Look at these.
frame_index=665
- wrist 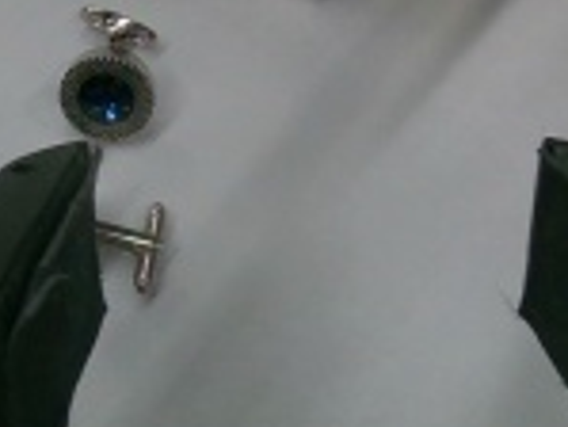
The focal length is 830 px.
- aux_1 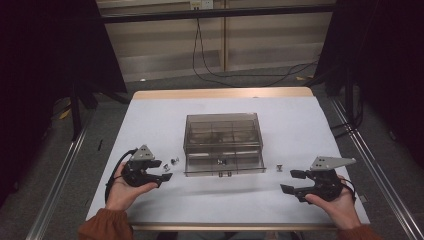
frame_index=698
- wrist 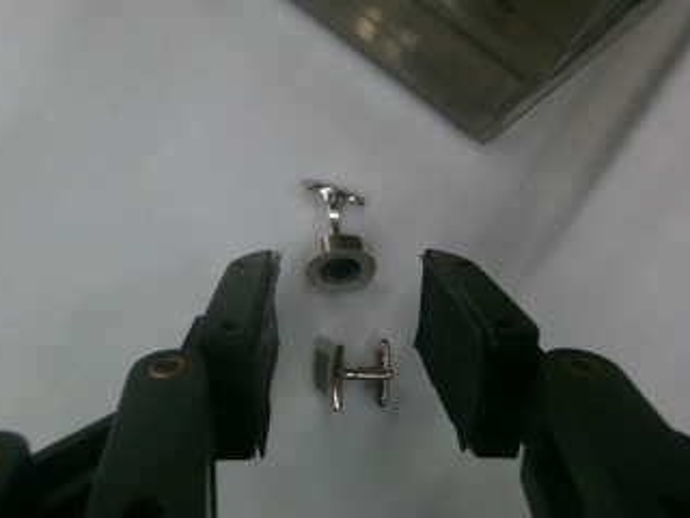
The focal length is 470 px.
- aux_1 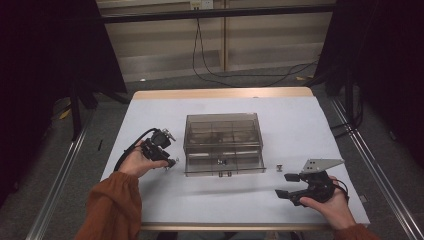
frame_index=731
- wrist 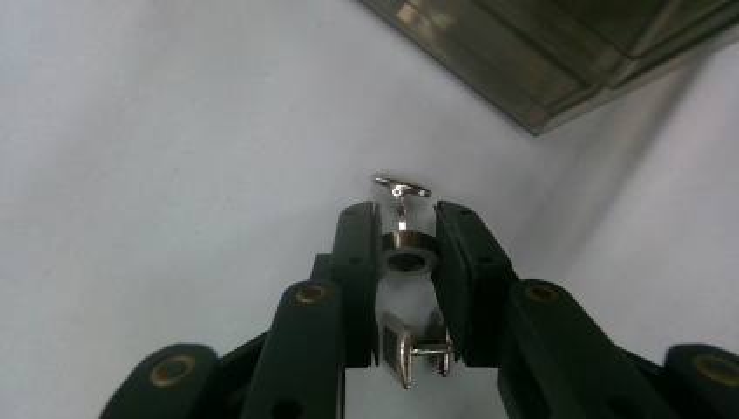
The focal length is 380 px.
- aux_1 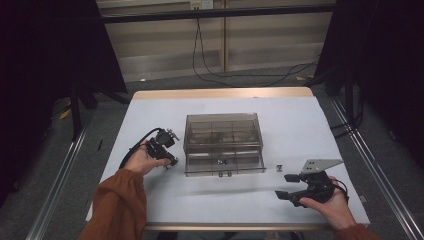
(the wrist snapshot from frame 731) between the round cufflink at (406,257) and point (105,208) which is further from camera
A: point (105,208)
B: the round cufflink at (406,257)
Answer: A
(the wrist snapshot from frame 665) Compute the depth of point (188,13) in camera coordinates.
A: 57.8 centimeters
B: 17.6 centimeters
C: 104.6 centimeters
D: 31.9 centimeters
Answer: B
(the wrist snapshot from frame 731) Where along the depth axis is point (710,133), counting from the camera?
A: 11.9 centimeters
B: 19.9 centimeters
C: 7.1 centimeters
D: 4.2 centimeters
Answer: A
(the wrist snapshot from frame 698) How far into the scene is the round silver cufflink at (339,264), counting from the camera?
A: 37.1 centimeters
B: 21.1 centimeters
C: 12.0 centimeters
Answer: C
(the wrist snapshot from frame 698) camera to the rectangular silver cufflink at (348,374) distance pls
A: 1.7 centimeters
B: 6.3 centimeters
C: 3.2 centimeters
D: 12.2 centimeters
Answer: D
